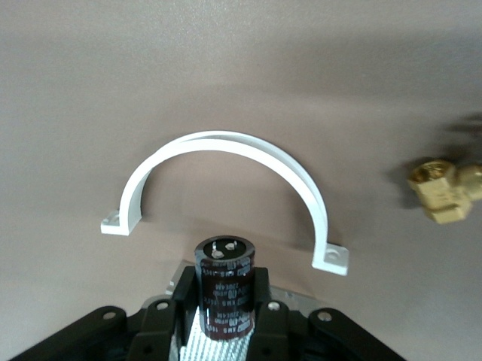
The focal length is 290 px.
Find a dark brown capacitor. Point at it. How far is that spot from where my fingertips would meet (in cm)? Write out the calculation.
Where the fingertips would meet: at (225, 293), depth ≈ 16.4 cm
Dark brown capacitor: at (224, 257), depth ≈ 13.8 cm
Forward = object depth − fingertip depth = 13.8 − 16.4 = -2.6 cm
Right of the fingertips ≈ 0.2 cm
Down from the fingertips ≈ -2.7 cm
Total distance = √(forward² + right² + down²) = √((-2.6)² + 0.2² + (-2.7)²) = 3.8 cm
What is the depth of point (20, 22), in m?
0.198
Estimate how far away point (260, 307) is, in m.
0.122
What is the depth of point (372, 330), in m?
0.266
